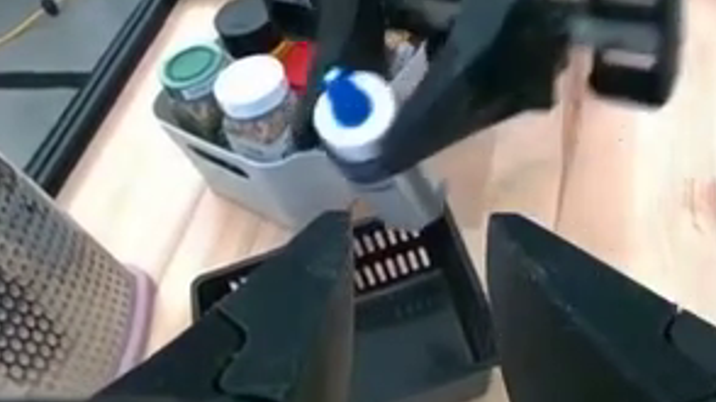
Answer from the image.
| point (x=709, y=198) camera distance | 47.4 centimetres |
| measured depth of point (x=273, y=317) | 7.5 centimetres |
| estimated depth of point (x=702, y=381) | 6.3 centimetres |
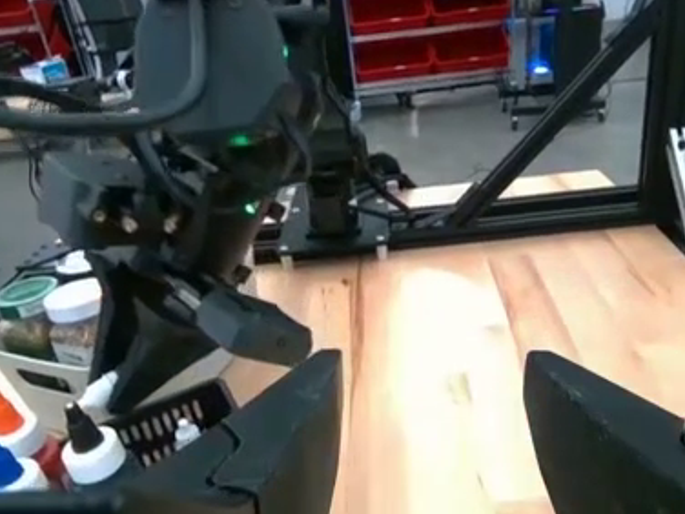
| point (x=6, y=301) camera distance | 43.8 centimetres |
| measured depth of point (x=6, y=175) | 403.4 centimetres |
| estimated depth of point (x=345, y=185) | 65.3 centimetres |
